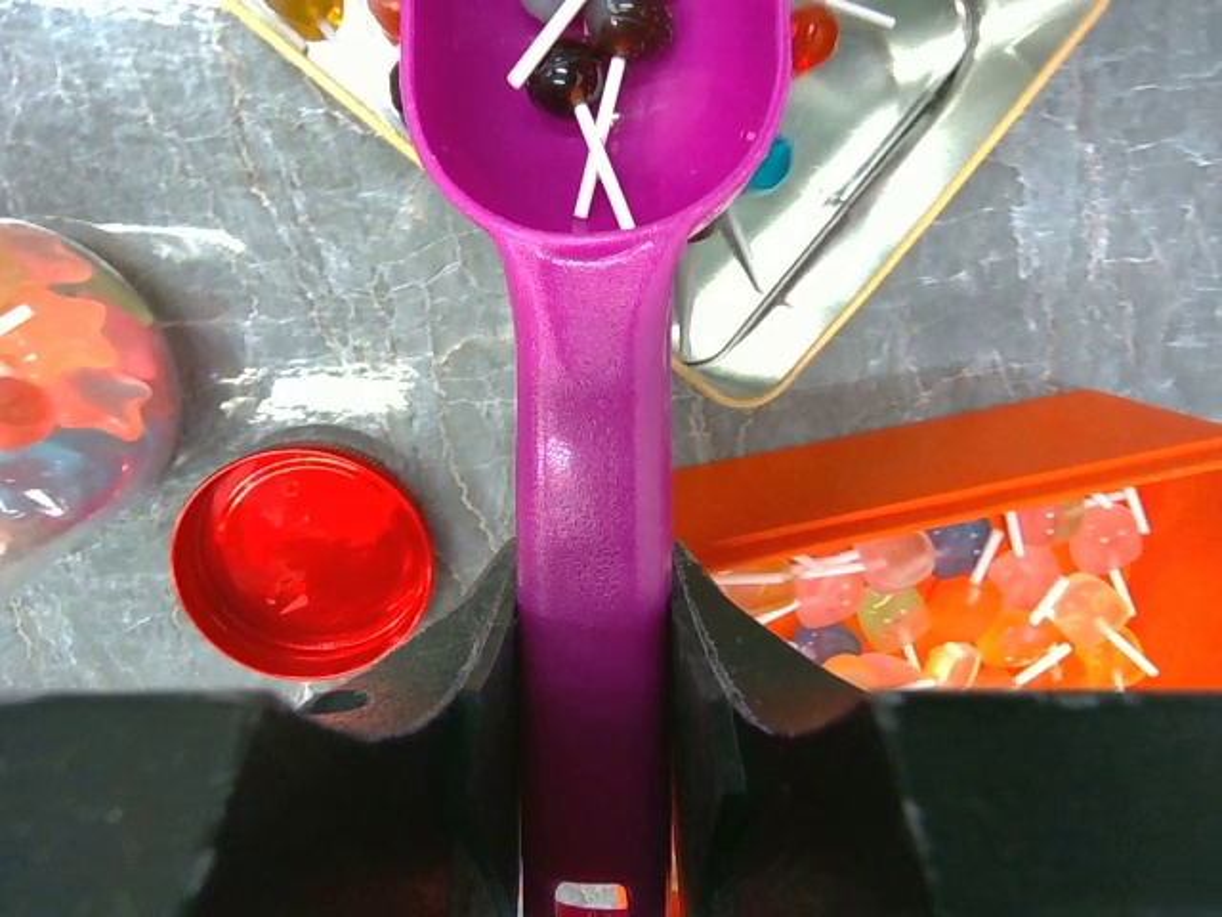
the round red lid @ column 298, row 545 width across (cm) ... 6.5
d(the orange tray @ column 821, row 497, the purple scoop @ column 701, row 106) (cm) ... 9.8
shallower of the purple scoop @ column 701, row 106 and the round red lid @ column 298, row 545 ... purple scoop
the orange tray @ column 821, row 497 depth from viewpoint (cm) ... 18.3
